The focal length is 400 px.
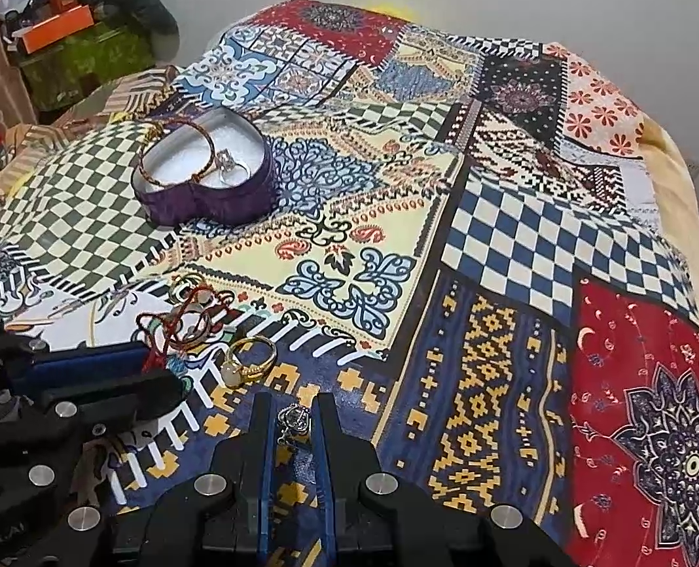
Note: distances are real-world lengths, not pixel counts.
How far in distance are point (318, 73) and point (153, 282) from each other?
456mm

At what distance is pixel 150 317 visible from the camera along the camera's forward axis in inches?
6.60

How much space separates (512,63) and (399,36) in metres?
0.197

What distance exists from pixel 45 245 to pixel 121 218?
66 mm

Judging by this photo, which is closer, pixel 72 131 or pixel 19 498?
pixel 19 498

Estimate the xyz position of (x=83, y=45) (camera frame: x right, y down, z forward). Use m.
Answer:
(-0.961, -0.946, 1.099)

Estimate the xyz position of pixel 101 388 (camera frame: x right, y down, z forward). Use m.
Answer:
(-0.081, 0.034, 0.112)

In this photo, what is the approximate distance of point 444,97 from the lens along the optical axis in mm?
483

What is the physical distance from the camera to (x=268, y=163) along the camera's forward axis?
0.253m

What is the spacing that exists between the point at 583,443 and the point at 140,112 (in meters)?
0.517

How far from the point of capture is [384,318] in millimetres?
181

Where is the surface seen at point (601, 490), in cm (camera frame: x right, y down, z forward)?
(10.9, 8.2, 12.8)

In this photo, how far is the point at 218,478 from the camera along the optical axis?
75 mm

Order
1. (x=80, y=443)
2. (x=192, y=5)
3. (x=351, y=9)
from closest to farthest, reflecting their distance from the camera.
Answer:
1. (x=80, y=443)
2. (x=351, y=9)
3. (x=192, y=5)

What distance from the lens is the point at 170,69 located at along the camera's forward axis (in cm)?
88.2

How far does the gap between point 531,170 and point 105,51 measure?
5.385 ft

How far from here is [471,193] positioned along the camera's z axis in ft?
0.774

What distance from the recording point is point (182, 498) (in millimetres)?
68

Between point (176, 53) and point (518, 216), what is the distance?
1.815 metres

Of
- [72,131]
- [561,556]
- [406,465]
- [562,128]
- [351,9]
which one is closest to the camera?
[561,556]

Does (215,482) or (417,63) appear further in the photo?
(417,63)

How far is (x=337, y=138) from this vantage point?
0.325m

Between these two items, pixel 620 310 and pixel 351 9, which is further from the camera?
pixel 351 9
